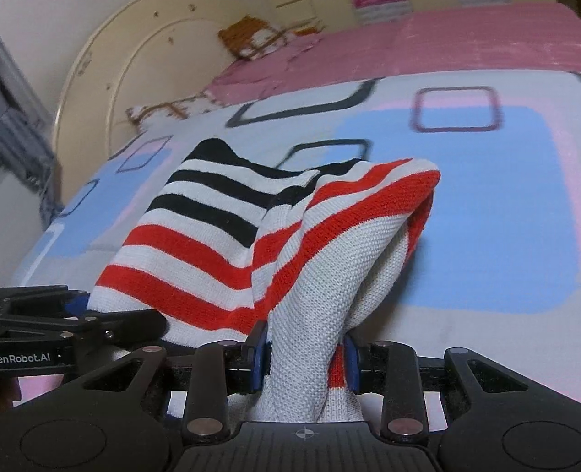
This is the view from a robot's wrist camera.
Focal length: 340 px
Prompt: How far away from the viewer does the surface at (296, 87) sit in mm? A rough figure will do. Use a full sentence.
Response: The surface at (296, 87) lies at roughly 1350 mm from the camera.

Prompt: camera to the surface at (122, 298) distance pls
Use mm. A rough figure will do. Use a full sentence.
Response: Judging by eye, the surface at (122, 298) is 207 mm from the camera.

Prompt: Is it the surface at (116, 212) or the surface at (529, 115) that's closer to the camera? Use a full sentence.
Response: From the camera's viewpoint, the closer of the surface at (116, 212) and the surface at (529, 115) is the surface at (529, 115).

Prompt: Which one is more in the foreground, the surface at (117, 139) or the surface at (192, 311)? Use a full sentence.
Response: Looking at the surface at (117, 139) and the surface at (192, 311), the camera sits closer to the surface at (192, 311).

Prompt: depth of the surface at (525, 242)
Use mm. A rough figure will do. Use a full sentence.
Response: Along the camera's viewing axis, the surface at (525, 242) is 221 mm out.

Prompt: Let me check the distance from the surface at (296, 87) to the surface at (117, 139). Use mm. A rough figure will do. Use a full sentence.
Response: The Euclidean distance from the surface at (296, 87) to the surface at (117, 139) measures 770 mm.

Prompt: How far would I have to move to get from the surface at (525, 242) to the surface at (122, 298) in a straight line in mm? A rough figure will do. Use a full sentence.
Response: The vector from the surface at (525, 242) to the surface at (122, 298) has a length of 298 mm.

